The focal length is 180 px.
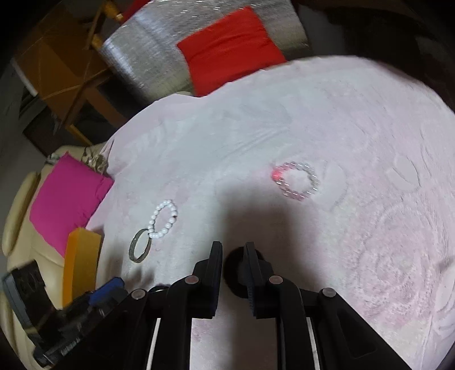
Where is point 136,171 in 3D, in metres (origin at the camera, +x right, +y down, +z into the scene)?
(-0.263, -0.081, 0.437)

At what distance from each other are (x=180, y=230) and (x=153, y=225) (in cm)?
7.0

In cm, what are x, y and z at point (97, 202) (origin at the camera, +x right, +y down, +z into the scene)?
(-48.7, 0.6, 50.8)

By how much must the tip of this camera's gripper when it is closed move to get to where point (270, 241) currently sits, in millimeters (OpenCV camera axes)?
(37, 2, 30)

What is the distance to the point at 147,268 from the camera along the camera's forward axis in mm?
225

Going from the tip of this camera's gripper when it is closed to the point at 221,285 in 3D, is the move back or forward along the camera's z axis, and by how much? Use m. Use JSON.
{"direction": "forward", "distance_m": 0.029}

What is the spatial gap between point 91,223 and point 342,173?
0.669 metres

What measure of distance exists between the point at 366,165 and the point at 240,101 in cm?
30.3

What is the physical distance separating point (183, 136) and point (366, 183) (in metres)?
0.376

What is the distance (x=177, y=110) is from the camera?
1.611ft

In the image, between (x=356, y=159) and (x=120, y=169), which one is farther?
(x=120, y=169)

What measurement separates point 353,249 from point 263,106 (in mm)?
280

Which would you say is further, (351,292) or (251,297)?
(351,292)

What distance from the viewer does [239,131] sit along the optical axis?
27.6 cm

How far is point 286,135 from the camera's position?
219 mm

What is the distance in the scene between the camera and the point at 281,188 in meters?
0.181

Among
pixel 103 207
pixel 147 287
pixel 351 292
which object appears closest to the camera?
pixel 351 292

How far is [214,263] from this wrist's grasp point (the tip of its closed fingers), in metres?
0.036

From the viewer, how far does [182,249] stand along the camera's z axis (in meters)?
0.207

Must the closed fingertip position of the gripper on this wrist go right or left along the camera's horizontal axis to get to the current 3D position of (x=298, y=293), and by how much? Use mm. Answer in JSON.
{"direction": "right", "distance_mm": 31}

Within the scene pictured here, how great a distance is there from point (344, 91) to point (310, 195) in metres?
0.233

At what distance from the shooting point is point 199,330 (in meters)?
0.142

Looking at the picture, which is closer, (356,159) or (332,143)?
(356,159)

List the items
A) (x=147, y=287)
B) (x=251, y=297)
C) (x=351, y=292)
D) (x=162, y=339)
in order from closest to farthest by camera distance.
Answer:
(x=162, y=339) < (x=251, y=297) < (x=351, y=292) < (x=147, y=287)

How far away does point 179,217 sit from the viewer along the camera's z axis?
239 millimetres

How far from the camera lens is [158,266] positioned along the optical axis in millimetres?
213

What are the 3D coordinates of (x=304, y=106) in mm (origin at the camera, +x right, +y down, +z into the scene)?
(120, -152, 237)
